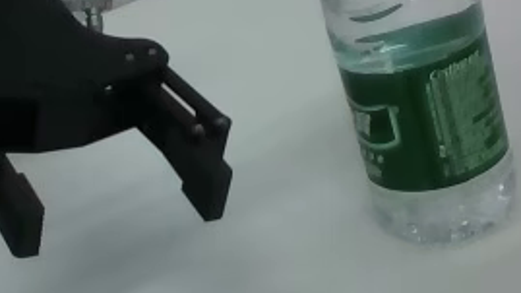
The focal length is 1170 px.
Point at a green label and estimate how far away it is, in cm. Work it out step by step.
Position in the image: (432, 119)
Opposite edges: (360, 139), (498, 102)
Size in the image = √((498 − 360)² + (139 − 102)²) = 143 px
Actual size ≈ 5.6 cm
Depth = focal length × actual size ÷ size in the image = 1170 × 5.6 ÷ 143 = 45.8 cm
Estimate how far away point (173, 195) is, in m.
0.600
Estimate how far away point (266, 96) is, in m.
0.676
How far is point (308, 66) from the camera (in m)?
0.695
